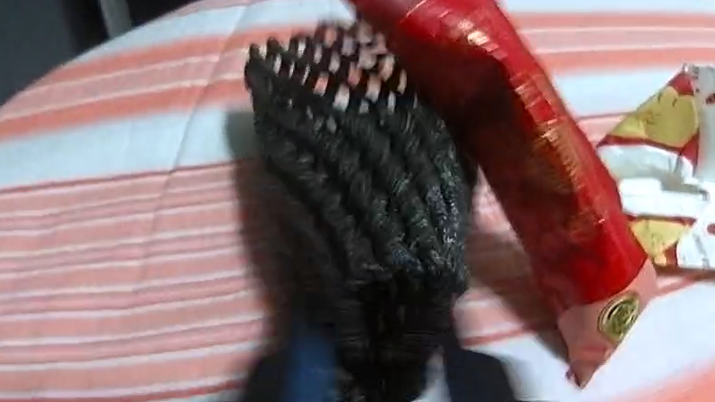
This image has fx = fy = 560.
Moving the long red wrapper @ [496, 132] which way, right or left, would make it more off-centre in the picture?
Right

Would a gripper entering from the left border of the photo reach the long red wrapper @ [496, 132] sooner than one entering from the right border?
No

